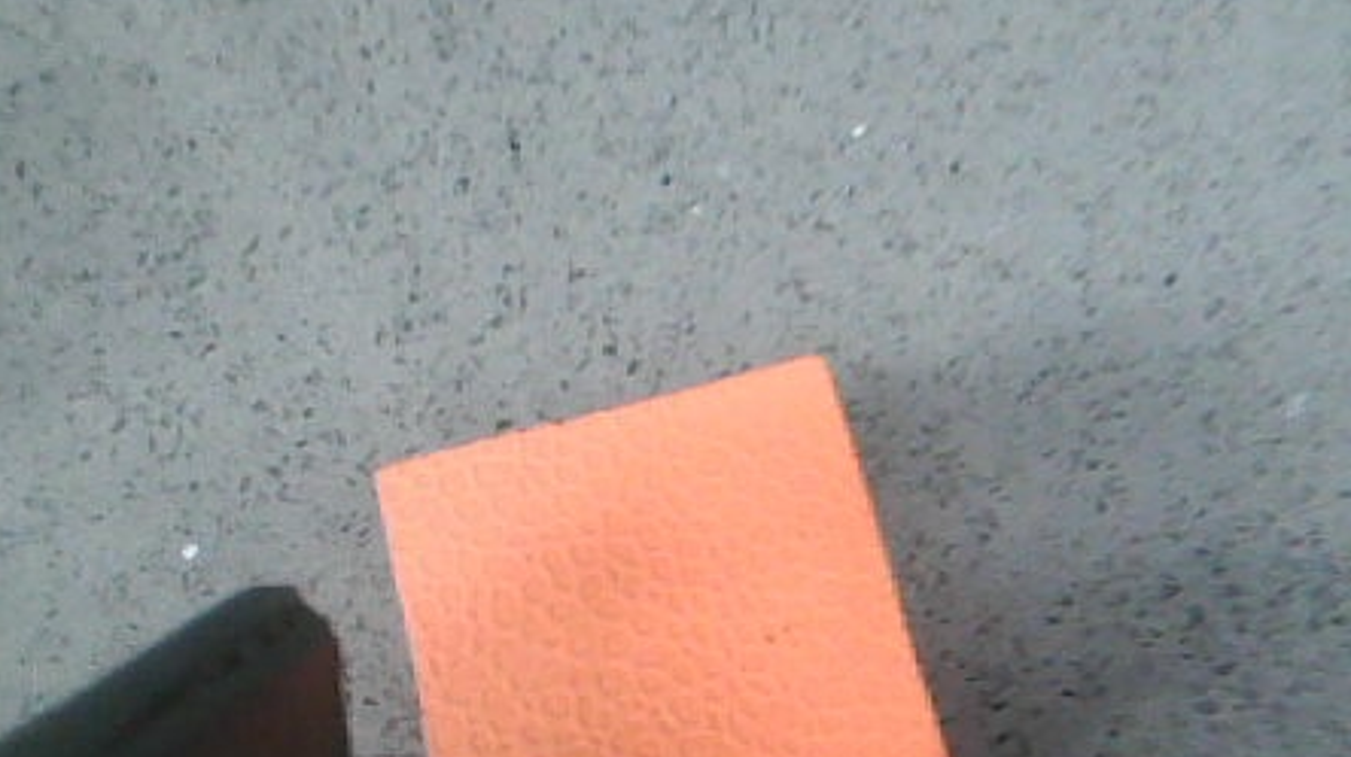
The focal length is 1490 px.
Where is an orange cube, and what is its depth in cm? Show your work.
Location: (680, 715)
Edge pixels: (426, 725), (900, 603)
Span in pixels = √((900 - 426)² + (725 - 603)²) = 489 px
Physical span ≈ 5.8 cm
Distance from the camera = focal length · physical span / span in pixels = 1490 · 5.8 / 489 = 17.7 cm
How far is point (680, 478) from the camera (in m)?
0.19
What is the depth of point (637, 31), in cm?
29.2
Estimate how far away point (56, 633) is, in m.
0.24
